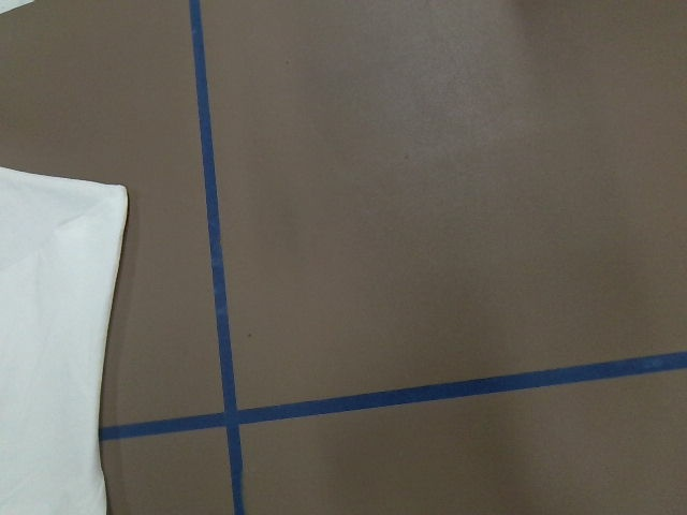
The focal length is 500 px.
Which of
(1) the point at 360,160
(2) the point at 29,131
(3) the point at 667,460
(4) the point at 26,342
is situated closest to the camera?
(3) the point at 667,460

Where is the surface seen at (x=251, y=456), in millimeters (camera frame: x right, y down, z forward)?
(-66, 143, 353)

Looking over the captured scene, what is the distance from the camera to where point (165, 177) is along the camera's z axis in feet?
1.331

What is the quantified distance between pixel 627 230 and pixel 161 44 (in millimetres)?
393

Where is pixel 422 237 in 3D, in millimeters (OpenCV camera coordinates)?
(54, -13, 348)

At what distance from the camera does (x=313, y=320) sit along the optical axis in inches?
14.08

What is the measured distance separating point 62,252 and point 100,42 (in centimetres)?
19.2

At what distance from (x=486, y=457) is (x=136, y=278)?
29.1cm

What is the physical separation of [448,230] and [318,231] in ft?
0.309

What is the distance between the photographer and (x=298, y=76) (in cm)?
39.1

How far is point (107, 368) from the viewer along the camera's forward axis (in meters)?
0.391

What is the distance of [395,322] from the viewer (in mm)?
344

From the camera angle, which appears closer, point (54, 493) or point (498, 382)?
point (498, 382)

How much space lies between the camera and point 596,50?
34.0 cm

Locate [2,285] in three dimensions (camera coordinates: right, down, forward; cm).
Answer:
(-29.4, 2.6, 42.5)

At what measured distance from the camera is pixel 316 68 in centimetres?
38.8

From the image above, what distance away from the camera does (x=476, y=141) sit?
1.147 feet

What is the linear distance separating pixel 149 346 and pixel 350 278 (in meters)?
0.167

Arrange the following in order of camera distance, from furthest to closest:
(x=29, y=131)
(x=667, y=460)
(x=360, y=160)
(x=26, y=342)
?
(x=29, y=131)
(x=26, y=342)
(x=360, y=160)
(x=667, y=460)

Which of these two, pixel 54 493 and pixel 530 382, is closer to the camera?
pixel 530 382

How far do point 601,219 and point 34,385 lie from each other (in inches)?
17.44

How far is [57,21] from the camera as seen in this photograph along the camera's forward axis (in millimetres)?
460

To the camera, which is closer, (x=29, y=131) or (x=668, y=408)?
(x=668, y=408)
